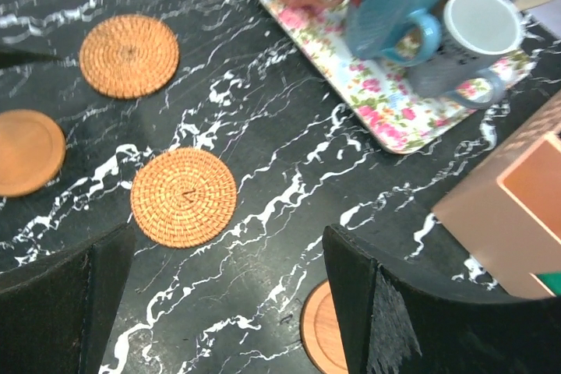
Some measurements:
If a printed copy of the photo were rotated by 180 degrees twice, where would the smooth tan coaster near (15, 151) be, left or right?
left
Were the smooth tan coaster near (15, 151) exchanged with an item placed at the very middle of the picture, in which direction, left or right, would the smooth tan coaster near (15, 151) be carried?
right
